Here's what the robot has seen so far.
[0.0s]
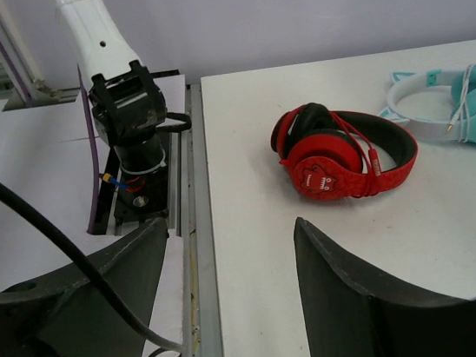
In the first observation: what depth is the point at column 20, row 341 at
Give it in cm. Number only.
6
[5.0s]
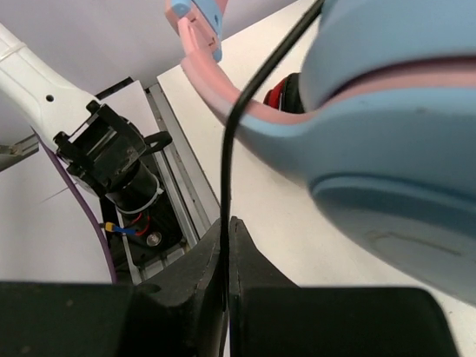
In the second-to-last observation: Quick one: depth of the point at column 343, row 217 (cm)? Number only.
40
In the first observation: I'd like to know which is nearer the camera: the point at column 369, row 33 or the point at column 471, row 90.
point at column 471, row 90
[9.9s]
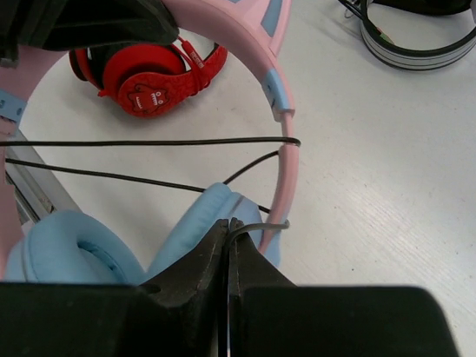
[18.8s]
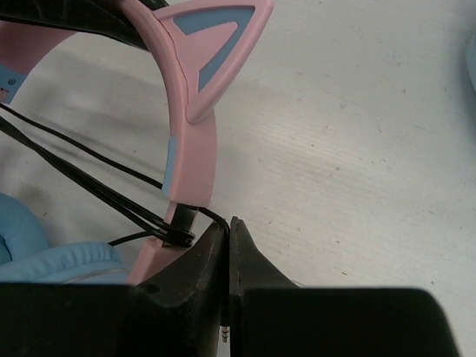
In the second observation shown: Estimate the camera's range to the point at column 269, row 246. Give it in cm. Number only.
37
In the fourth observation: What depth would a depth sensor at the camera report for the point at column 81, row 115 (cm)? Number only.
25
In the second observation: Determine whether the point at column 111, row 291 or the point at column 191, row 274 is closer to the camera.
point at column 111, row 291
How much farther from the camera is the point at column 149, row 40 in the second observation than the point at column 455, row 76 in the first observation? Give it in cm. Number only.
8
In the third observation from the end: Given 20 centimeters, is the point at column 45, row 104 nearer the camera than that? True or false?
False
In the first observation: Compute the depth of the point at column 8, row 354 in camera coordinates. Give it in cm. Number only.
6
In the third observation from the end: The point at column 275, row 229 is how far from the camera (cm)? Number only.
38
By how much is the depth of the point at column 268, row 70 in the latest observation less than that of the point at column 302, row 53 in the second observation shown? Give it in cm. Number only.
30
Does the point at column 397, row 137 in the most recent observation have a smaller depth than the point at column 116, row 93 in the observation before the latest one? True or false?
True
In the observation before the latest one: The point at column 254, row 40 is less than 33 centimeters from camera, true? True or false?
True
